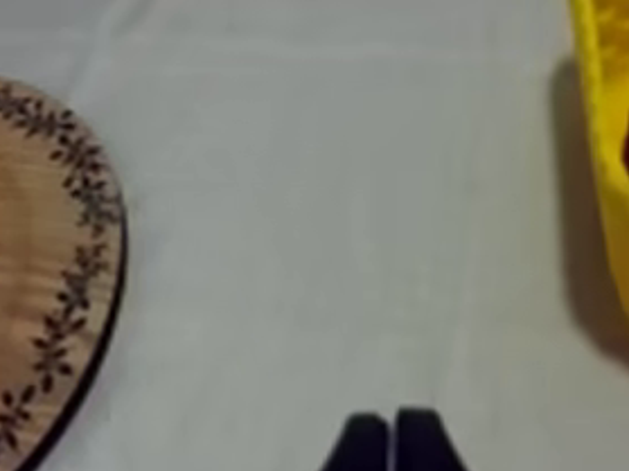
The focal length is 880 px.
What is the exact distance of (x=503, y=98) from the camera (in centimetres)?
43.4

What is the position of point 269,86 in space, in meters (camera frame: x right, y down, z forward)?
(-0.024, -0.078, 0.457)

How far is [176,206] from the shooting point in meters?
0.410

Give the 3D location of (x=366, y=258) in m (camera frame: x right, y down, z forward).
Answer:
(0.022, 0.010, 0.380)

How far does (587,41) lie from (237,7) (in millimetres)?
253

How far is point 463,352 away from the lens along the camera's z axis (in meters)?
0.345

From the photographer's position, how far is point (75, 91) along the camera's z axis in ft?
1.550

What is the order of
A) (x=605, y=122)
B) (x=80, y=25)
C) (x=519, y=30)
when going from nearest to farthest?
(x=605, y=122) → (x=519, y=30) → (x=80, y=25)

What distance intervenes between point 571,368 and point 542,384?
0.014 metres

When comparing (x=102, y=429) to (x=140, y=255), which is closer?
(x=102, y=429)

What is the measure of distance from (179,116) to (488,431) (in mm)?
230

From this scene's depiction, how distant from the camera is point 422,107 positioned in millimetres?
436

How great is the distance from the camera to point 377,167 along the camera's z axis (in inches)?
16.22

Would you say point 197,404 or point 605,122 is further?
point 197,404

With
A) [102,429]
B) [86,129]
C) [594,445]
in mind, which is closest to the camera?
[594,445]

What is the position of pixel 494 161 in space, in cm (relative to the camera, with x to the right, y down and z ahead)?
(8.5, -3.5, 40.8)

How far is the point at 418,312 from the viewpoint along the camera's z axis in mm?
360

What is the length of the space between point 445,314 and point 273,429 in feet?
0.279

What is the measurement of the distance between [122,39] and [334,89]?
13.7 cm

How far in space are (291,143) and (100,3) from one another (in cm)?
18.6

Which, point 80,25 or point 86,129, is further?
point 80,25

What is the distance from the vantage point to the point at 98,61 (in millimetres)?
486

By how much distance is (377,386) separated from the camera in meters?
0.340
